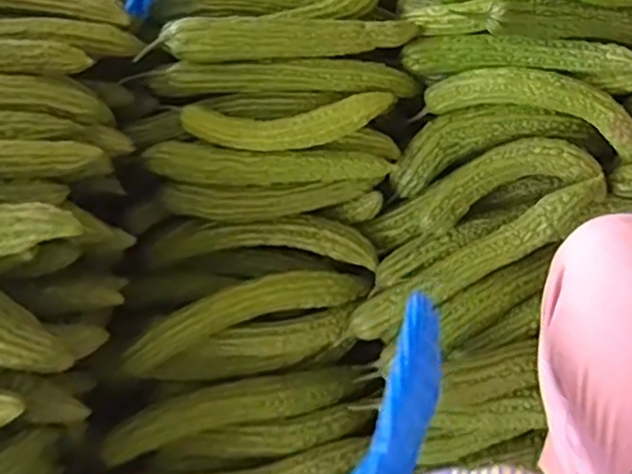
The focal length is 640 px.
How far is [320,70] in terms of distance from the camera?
2.268 feet

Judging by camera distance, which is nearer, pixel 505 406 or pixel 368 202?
pixel 505 406

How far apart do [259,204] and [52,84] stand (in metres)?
0.244

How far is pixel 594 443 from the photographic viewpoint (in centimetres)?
46.3

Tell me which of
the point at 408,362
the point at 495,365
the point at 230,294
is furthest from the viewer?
the point at 230,294

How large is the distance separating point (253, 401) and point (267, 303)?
110 millimetres

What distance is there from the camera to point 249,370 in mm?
774

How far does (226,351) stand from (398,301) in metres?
0.200

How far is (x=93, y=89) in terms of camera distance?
76.1 cm

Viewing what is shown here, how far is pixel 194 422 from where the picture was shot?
0.772 metres

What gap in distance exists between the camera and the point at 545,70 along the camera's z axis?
661 millimetres

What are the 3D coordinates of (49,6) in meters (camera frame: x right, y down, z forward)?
(-0.294, -0.262, 0.745)

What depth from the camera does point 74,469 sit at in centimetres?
81.8

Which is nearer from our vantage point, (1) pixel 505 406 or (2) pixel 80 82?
(1) pixel 505 406

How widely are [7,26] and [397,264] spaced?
493mm

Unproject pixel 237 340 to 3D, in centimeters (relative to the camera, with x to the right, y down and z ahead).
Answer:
(-8.0, 10.7, 75.9)

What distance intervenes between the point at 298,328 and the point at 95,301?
0.209 m

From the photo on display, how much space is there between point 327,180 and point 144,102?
0.240 meters

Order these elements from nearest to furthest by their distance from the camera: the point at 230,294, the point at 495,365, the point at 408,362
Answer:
the point at 408,362 → the point at 495,365 → the point at 230,294

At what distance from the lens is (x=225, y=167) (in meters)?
0.720

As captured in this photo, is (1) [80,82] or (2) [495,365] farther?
(1) [80,82]

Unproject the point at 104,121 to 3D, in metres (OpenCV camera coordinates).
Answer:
(-0.224, -0.130, 0.732)

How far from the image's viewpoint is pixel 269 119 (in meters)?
0.735
